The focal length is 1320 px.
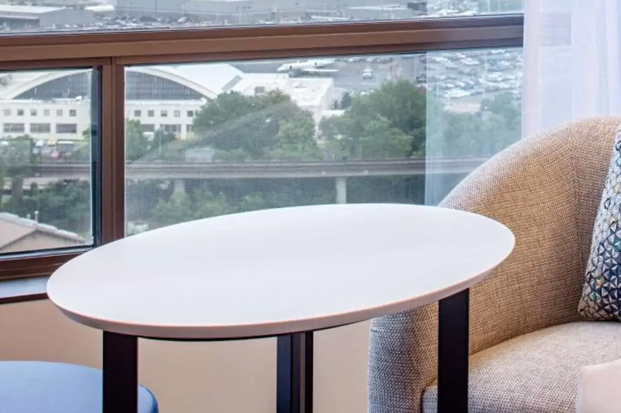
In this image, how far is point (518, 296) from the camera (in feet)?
8.83

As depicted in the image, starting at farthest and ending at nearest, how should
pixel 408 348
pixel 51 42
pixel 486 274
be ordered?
pixel 51 42
pixel 408 348
pixel 486 274

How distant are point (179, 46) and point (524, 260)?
0.96 meters

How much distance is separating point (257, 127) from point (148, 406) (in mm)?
1002

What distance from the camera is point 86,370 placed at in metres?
2.49

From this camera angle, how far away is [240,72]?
320 centimetres

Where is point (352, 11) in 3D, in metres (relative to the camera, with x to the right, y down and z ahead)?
(0.10, -0.48, 3.24)

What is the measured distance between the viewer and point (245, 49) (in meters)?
3.17

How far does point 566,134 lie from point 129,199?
1.03 metres

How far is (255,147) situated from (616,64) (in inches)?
36.2

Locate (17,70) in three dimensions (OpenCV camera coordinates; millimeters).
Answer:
(-651, -305, 3008)

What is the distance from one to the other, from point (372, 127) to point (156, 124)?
54 centimetres

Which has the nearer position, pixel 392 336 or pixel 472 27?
pixel 392 336

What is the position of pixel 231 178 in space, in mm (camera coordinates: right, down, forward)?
(-189, -67, 3195)

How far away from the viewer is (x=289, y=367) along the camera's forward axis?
225 centimetres

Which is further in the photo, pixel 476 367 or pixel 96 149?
pixel 96 149

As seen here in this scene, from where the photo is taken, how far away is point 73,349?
297 cm

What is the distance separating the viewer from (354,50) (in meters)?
3.25

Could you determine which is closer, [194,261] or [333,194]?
[194,261]

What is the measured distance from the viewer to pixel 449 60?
3.30 m

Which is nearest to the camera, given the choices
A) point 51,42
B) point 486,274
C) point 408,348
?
point 486,274

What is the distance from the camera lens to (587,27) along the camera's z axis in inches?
126

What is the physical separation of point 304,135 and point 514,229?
730 mm
